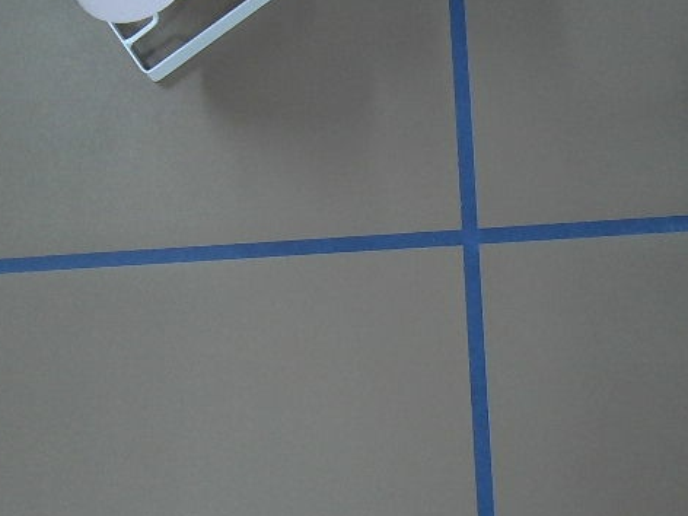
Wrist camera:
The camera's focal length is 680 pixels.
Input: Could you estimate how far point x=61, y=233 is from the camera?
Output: The camera is 45.6 centimetres from point x=61, y=233.
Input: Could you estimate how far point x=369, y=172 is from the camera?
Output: The camera is 43.0 centimetres from point x=369, y=172.
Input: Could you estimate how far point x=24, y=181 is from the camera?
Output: The camera is 46.5 centimetres from point x=24, y=181.
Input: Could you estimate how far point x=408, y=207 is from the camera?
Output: The camera is 42.3 centimetres from point x=408, y=207.
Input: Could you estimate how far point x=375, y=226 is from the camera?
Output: The camera is 42.4 centimetres from point x=375, y=226.
